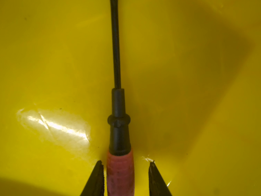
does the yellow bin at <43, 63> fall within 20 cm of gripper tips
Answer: Yes.
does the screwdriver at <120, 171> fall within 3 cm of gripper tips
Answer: Yes.
